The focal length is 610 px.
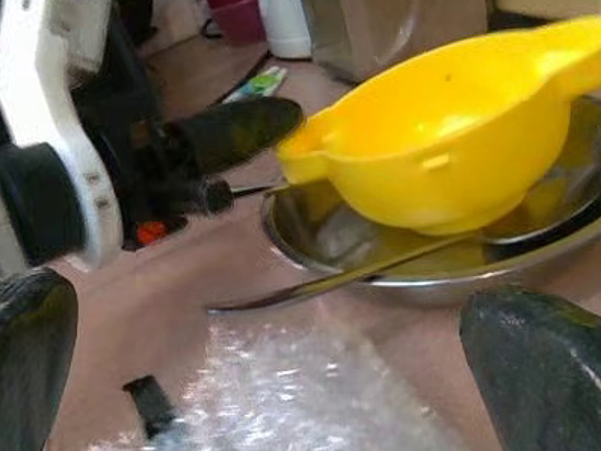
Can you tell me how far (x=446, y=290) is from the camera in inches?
8.60

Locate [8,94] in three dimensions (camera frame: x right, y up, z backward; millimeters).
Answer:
(-110, 50, -220)

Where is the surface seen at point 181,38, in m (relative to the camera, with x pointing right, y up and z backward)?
(-0.148, 0.230, -0.749)

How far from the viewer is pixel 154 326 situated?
28.5cm

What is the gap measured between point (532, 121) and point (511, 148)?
0.012 m

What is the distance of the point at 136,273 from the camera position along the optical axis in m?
0.336

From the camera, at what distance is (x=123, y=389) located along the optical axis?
0.250 meters

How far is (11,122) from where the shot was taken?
0.224 metres

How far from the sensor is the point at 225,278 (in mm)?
303

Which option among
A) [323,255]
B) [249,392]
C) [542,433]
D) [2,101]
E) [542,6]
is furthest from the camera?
[542,6]

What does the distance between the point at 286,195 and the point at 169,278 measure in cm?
8.2

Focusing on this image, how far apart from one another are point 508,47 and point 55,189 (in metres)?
0.198

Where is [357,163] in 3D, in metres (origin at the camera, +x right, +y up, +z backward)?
(0.021, 0.023, -0.237)

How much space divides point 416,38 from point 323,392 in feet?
1.039

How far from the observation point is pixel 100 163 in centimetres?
21.4

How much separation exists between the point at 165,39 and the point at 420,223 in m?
0.580

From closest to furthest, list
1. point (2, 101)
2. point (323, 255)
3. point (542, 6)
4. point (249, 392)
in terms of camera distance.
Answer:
point (249, 392) < point (2, 101) < point (323, 255) < point (542, 6)

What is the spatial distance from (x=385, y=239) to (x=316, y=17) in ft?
0.844

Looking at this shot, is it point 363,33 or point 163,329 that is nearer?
point 163,329

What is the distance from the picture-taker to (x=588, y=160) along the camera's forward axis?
26.2 cm

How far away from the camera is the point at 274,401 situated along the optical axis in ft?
0.589

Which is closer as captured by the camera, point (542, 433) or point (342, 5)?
point (542, 433)
